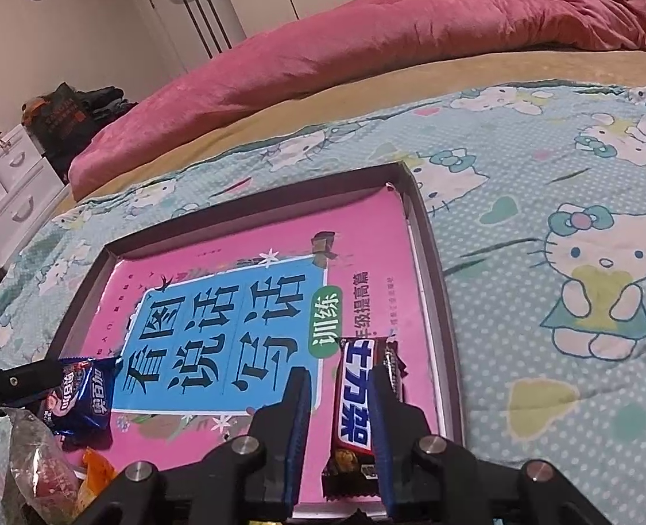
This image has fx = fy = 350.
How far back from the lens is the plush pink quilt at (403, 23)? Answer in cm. ~49.7 cm
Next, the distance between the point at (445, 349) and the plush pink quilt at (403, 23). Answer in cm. ~57.8 cm
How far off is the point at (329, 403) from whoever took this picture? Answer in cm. ~16.5 cm
